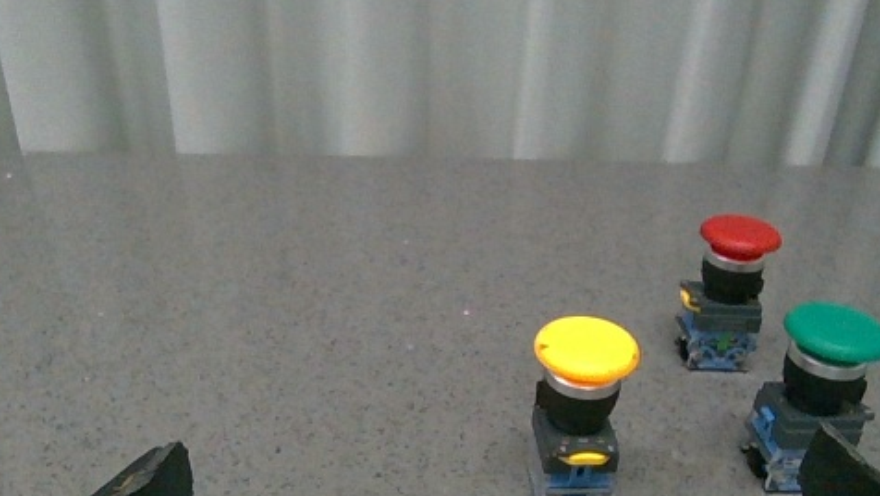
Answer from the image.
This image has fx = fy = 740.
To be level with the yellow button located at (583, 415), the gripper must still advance 0.14 m.
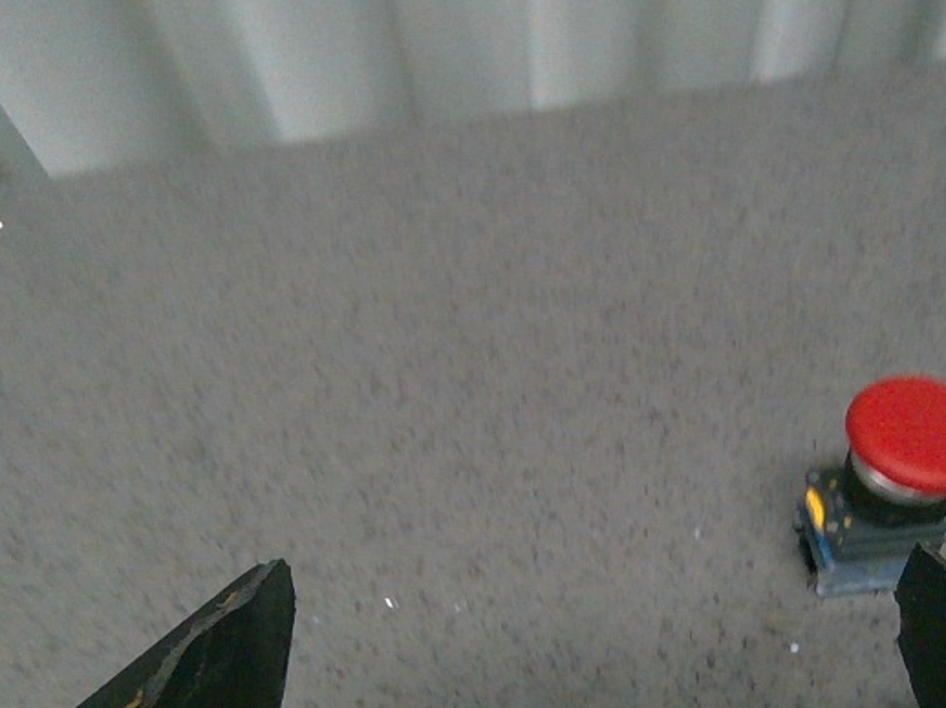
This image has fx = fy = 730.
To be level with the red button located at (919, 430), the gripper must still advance 0.09 m.
